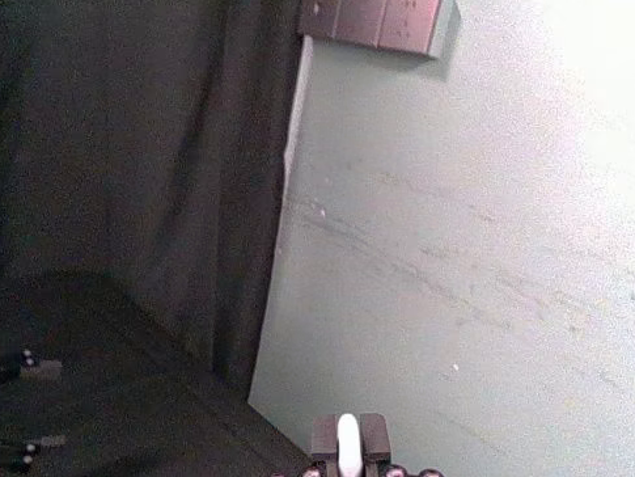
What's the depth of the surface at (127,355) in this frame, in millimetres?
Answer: about 722 millimetres
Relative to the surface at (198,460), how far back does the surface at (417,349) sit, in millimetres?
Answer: about 276 millimetres
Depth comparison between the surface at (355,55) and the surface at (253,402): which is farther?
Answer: the surface at (253,402)
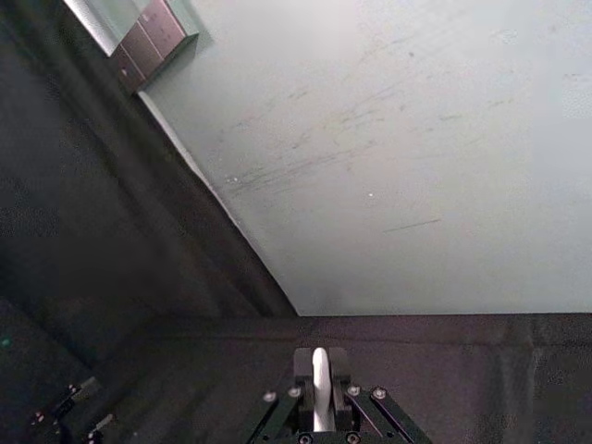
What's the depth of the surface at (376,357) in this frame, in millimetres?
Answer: about 420 millimetres
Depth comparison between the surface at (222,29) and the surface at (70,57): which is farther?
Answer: the surface at (70,57)
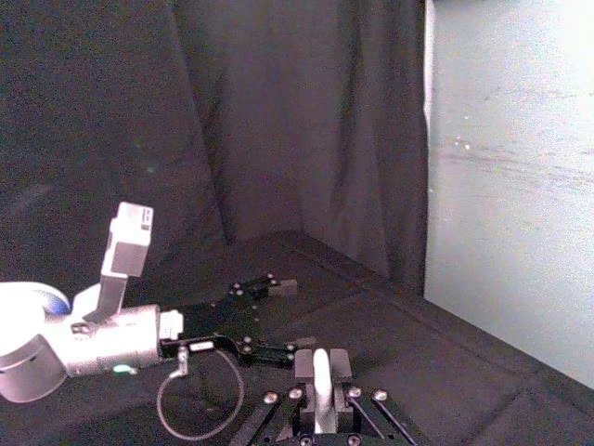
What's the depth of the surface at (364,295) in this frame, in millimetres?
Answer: about 602 millimetres
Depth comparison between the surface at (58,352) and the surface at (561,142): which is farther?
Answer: the surface at (561,142)
